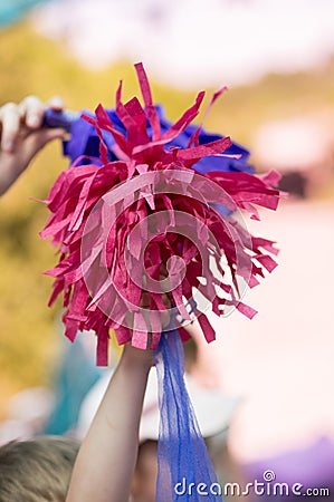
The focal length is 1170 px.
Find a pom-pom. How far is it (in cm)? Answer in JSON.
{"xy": [153, 224], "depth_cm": 142.8}
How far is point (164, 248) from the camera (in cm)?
143.0
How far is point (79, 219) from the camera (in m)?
1.444
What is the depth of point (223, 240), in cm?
147.1
